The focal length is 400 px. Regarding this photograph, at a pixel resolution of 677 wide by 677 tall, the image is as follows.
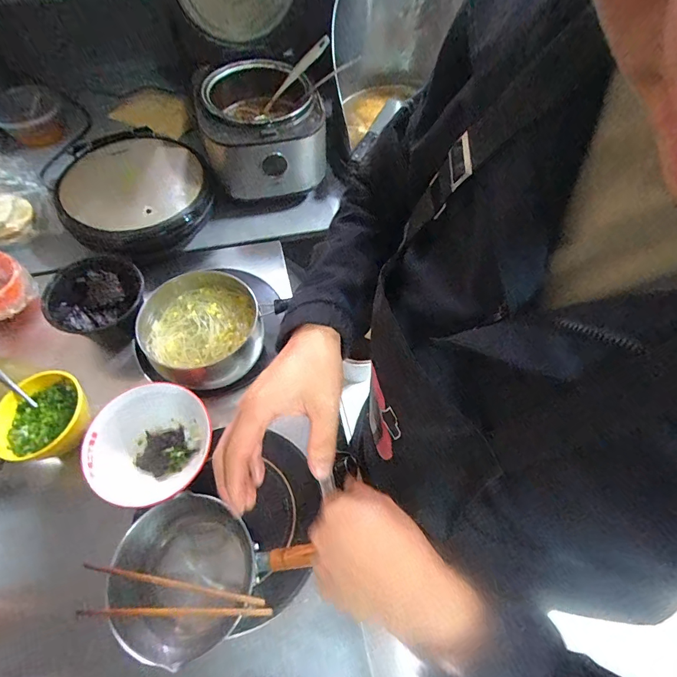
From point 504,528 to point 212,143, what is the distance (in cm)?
76.0

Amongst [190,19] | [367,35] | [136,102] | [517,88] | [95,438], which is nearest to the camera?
[517,88]

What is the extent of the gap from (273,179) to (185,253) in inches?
9.22

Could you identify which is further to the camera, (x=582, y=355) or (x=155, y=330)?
(x=155, y=330)

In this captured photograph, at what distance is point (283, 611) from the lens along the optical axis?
1.873 ft

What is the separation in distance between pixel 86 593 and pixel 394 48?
4.009ft

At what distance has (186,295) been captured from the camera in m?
0.73

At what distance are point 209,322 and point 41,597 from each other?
1.724 ft

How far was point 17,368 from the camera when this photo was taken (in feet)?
2.48

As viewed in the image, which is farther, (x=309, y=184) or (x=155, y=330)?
(x=309, y=184)

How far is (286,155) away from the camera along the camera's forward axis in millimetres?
796

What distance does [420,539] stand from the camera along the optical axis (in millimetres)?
303

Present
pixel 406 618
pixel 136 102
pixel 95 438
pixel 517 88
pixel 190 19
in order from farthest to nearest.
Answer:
pixel 136 102 > pixel 190 19 > pixel 95 438 > pixel 406 618 > pixel 517 88

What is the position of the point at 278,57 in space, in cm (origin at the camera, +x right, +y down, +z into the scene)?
(-12.5, -58.7, 84.3)

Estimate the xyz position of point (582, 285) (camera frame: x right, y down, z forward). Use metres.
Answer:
(0.120, -0.026, 0.198)

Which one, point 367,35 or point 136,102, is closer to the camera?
point 367,35

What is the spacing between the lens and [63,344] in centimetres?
81.8

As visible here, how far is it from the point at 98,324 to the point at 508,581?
0.72 meters

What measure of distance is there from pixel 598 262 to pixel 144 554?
62.8 centimetres

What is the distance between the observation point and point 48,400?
618 millimetres

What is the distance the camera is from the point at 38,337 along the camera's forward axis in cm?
77.8

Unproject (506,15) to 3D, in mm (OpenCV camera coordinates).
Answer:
(89, -171, 213)

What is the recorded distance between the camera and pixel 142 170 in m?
0.82
